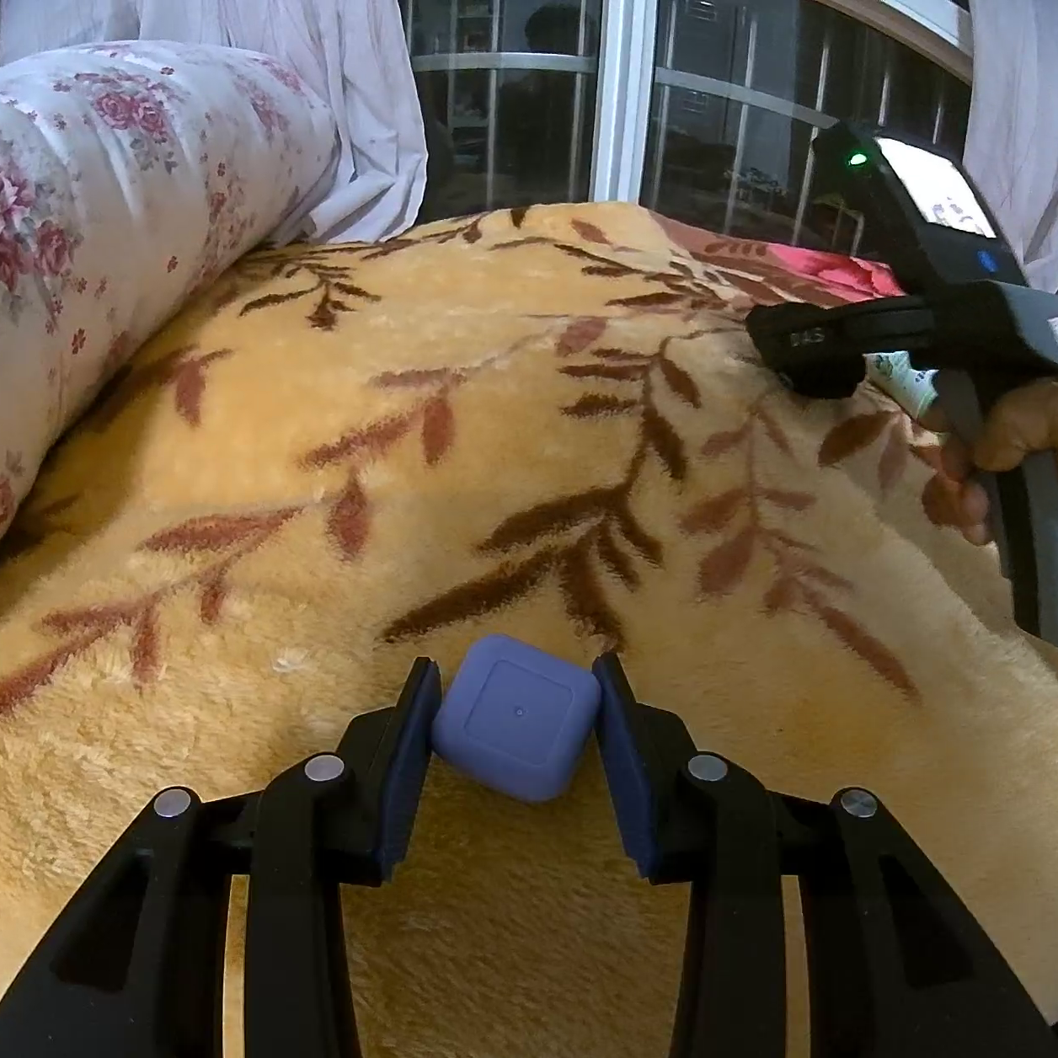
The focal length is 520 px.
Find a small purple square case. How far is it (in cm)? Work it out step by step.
Pixel: (512, 724)
Edges: (448, 689), (583, 747)
Span in pixels = √((583 − 448)² + (747 − 689)²) = 147 px
Actual span ≈ 2.9 cm
Depth = focal length × actual span ÷ span in pixels = 520 × 2.9 ÷ 147 = 10.3 cm
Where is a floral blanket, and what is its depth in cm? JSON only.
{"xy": [521, 424], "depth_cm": 21.8}
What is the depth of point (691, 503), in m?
0.197
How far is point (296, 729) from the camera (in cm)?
11.1
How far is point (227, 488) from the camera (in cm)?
18.7
